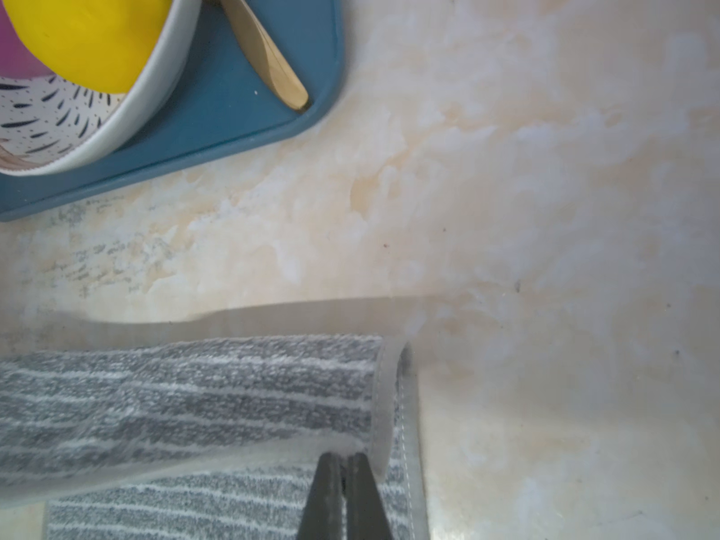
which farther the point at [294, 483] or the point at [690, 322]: The point at [294, 483]
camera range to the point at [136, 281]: 0.20 m
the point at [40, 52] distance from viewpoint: 0.15 m
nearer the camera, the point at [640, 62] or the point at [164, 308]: The point at [640, 62]
